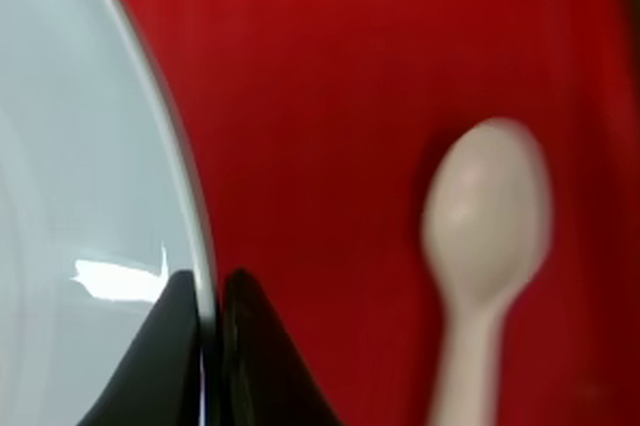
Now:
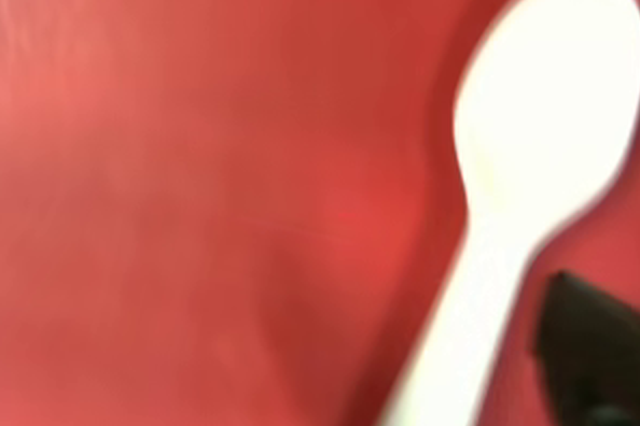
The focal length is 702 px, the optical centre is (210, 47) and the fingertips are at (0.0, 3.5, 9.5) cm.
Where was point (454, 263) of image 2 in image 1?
[445, 335]
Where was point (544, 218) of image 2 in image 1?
[498, 294]
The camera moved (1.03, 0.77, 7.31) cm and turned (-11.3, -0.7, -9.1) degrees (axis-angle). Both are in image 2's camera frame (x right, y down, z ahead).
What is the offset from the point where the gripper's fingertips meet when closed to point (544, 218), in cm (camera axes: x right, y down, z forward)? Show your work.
Same point in image 1: (498, 294)
Lens distortion: small
With the camera's turn undone = (498, 294) rotated by (11.3, 0.7, 9.1) degrees = (462, 188)
Parallax in x = 462 - 544 = -82 px
Pixels from centre = 462 - 210 = 252 px
Depth = (focal length * move right - pixels from centre * move ahead) / parallax = (702 * 1.03 - 252 * 7.31) / (-82) = (723.06 - 1842.12) / (-82) = -1119.06 / (-82) = 13.6 cm
Right of the camera = (x - centre x) * depth / focal length = (544 - 210) * 13.6 / 702 = 6.5 cm
Down from the camera = (y - centre y) * depth / focal length = (218 - 47) * 13.6 / 702 = 3.3 cm
From the fingertips = (right, down, depth) - fingertips = (6.5, 3.3, 13.6) - (0.0, 3.5, 9.5) = (6.5, -0.2, 4.1) cm
Between the fingers? no
